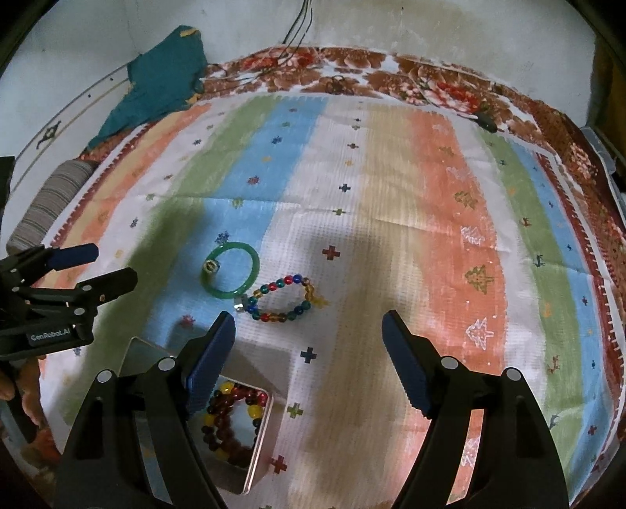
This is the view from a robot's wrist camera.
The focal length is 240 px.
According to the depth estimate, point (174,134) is 481 millimetres from the camera.
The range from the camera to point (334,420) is 181 millimetres.
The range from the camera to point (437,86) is 519 millimetres.
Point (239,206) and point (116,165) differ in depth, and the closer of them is point (239,206).
